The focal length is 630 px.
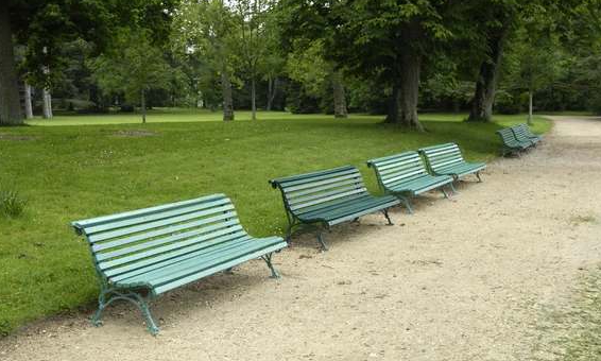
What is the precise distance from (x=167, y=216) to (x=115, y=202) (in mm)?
4104

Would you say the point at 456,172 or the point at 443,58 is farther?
the point at 443,58

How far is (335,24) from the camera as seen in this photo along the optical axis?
2206 centimetres

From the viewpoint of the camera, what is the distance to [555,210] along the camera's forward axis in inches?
416

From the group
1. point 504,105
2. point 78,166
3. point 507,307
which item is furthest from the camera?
point 504,105

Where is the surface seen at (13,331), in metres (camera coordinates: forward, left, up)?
(5.09, 2.35, -1.24)

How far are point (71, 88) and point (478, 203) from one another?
180 ft

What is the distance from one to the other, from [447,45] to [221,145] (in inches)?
405

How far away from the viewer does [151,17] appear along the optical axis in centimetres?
2186

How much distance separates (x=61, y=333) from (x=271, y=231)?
398 centimetres

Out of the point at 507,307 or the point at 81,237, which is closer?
the point at 507,307

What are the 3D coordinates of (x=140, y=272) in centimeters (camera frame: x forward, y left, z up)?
(547, 140, -80)

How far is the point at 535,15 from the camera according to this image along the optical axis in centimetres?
2531

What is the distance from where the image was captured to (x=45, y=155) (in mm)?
13460

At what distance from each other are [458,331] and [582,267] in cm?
272

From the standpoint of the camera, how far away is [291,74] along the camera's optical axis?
133 feet

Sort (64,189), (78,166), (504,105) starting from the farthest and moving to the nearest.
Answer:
(504,105) > (78,166) > (64,189)

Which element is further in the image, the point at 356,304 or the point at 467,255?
the point at 467,255

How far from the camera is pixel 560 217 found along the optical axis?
10.0 meters

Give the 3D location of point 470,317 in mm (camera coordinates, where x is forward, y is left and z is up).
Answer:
(5402, -1467, -1184)

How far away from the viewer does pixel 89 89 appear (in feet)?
214

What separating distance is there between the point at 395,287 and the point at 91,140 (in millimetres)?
11929

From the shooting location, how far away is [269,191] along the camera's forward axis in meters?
11.5
